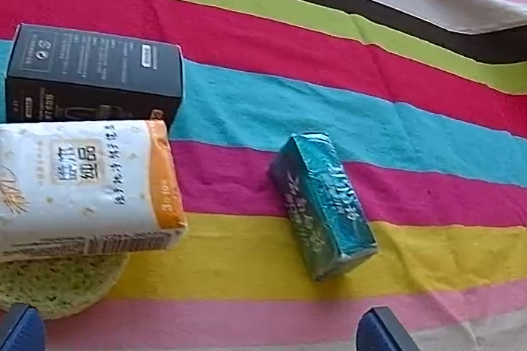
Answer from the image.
I want a half-size crop that includes the black box located at 93,75. Which half do I discard, right or left?
Right
Swinging the camera to the left, is the black box located at 93,75 lost from view earlier or later than the middle of the current shot?
Later
